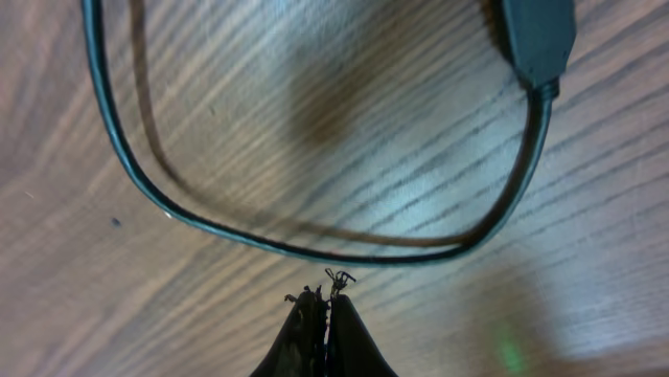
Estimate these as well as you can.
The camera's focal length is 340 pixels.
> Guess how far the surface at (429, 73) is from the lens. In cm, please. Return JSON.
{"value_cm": 10.2}
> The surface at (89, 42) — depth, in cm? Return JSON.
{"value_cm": 10.7}
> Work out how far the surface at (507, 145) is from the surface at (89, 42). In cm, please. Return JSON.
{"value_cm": 13.9}
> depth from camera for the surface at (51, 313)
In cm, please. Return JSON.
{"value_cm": 20.0}
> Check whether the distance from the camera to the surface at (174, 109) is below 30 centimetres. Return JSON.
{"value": true}
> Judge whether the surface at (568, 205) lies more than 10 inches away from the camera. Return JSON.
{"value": false}
